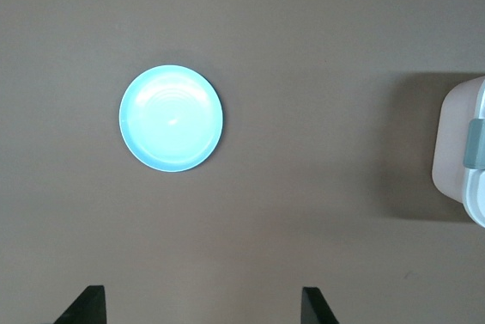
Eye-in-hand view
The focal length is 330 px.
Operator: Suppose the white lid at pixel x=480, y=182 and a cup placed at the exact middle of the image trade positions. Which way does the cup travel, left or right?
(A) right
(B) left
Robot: A
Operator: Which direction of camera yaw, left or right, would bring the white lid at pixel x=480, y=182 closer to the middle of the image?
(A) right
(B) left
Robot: A
